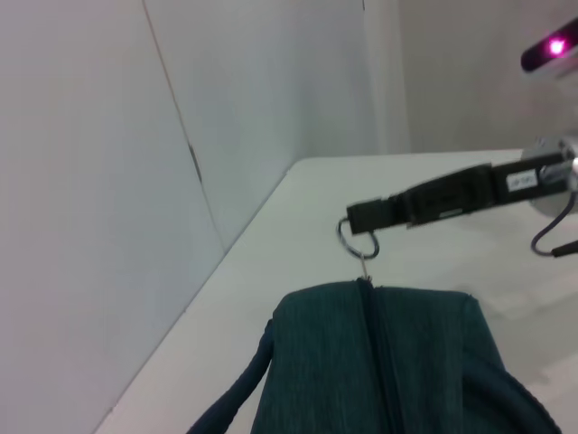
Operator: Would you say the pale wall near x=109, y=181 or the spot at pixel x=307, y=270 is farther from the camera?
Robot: spot at pixel x=307, y=270
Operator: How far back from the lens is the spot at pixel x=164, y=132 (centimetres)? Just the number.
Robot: 52.8
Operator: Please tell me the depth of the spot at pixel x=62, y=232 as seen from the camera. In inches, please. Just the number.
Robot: 16.6
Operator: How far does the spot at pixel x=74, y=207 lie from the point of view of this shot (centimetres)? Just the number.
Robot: 43.1
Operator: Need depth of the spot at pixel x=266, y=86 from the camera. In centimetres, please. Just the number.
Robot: 71.8
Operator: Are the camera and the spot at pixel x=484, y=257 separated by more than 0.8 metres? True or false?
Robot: False.
